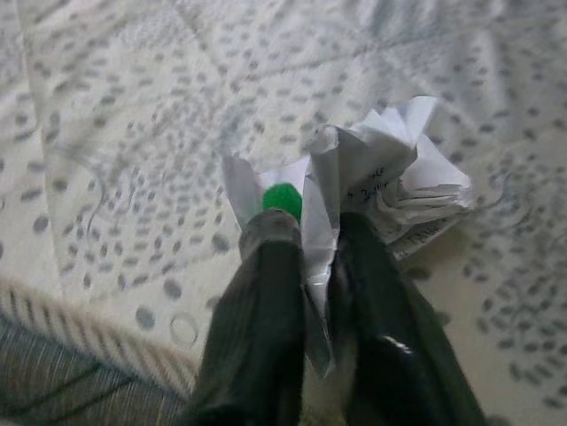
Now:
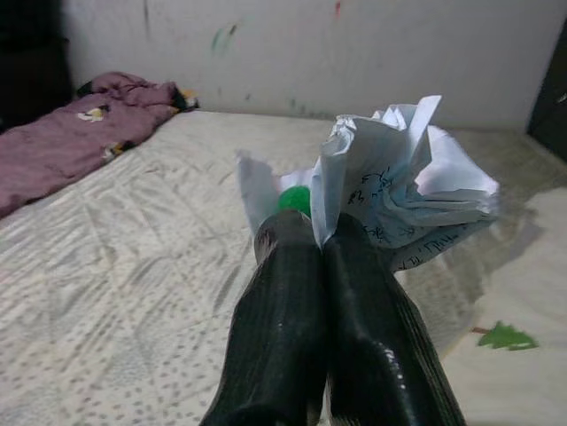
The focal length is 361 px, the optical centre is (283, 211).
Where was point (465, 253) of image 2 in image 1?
out of view
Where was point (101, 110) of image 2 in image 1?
out of view
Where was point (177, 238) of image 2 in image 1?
out of view
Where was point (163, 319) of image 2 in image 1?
out of view
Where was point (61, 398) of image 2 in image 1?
[35, 52]
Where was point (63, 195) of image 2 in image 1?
out of view
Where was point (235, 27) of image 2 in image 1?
out of view
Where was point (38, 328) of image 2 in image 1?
out of view
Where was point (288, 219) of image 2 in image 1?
on the gripper
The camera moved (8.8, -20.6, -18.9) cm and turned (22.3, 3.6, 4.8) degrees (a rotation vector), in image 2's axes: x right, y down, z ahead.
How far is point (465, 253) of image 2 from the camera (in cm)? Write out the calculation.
Same point in image 1: out of view, so can't triangulate
Estimated depth ≈ 65.5 cm
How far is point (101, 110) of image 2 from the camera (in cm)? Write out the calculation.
Same point in image 1: out of view, so can't triangulate
Estimated depth ≈ 125.6 cm
